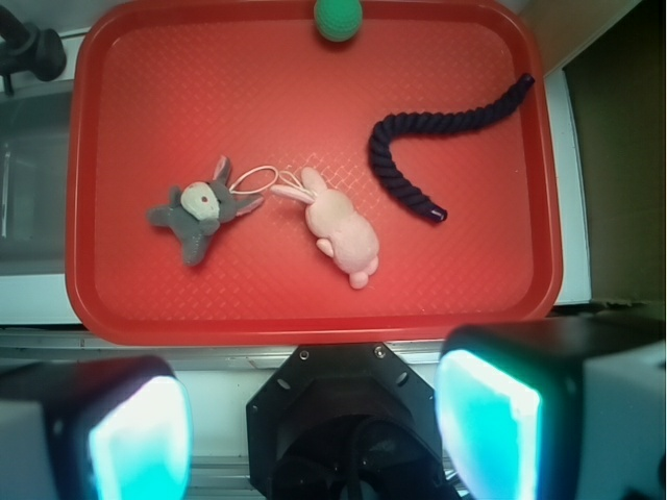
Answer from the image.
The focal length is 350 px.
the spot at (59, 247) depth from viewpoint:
286 mm
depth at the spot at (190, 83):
289 mm
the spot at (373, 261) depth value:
266 mm
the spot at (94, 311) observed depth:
270 mm
